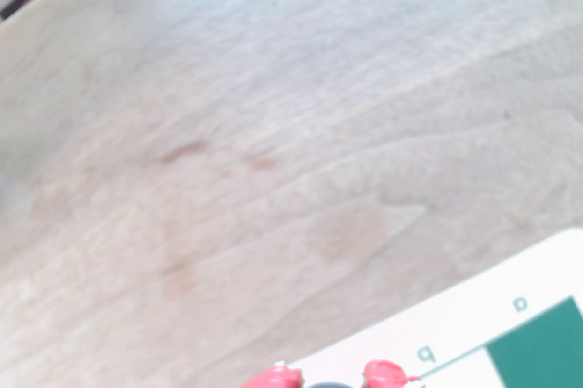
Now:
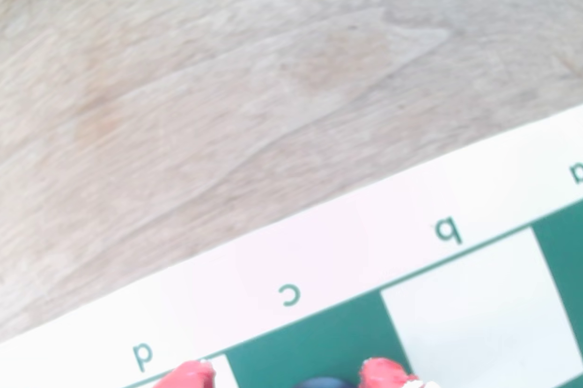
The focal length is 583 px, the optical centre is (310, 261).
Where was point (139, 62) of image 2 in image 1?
[207, 238]
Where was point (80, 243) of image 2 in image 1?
[174, 369]
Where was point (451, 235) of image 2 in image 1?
[428, 357]
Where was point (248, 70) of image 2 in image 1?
[287, 246]
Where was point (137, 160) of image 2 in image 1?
[212, 312]
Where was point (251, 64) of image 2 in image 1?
[288, 241]
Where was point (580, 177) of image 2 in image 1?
[521, 307]
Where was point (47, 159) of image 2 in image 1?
[143, 308]
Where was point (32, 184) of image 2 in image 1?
[133, 326]
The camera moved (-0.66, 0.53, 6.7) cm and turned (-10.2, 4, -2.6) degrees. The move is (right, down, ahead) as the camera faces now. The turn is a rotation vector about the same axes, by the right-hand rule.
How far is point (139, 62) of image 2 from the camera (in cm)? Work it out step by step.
Same point in image 1: (207, 238)
Lens distortion: too large to triangulate
Estimated depth: about 14.5 cm
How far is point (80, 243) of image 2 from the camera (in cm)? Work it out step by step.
Same point in image 1: (174, 369)
Lens distortion: too large to triangulate
Estimated depth: about 13.8 cm
